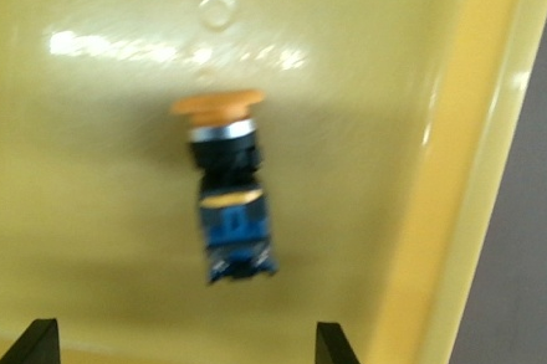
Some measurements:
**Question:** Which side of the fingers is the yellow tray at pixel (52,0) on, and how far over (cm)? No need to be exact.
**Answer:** For the yellow tray at pixel (52,0): 6 cm to the left.

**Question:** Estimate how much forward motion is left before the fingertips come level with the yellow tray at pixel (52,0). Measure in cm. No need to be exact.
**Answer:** I'd say 6 cm.

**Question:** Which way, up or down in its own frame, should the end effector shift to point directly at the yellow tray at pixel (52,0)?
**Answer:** In the tool frame, the vertical direction toward the yellow tray at pixel (52,0) is up.

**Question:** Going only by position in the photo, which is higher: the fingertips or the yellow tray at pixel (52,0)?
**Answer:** The yellow tray at pixel (52,0) is higher in the photo.

